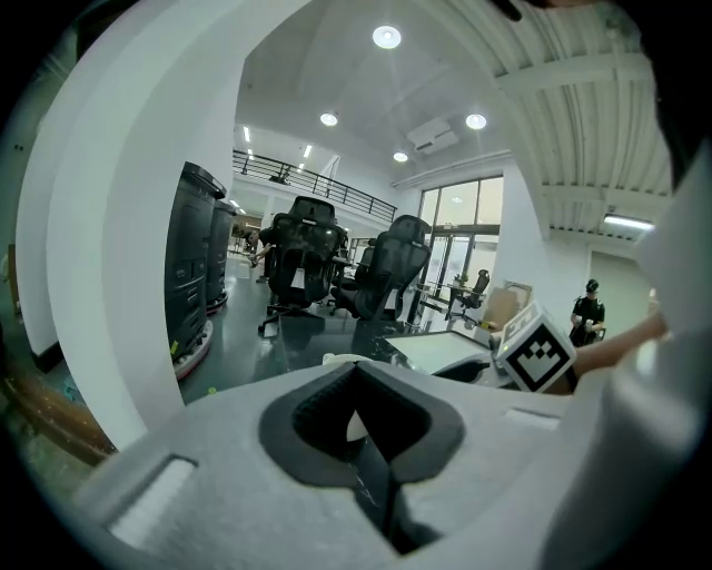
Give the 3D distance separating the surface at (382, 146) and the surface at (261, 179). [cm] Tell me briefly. Around 430cm, point to point.
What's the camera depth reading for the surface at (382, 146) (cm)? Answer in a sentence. That's 505cm.
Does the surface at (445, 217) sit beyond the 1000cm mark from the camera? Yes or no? No.
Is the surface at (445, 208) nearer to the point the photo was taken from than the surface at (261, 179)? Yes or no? No.
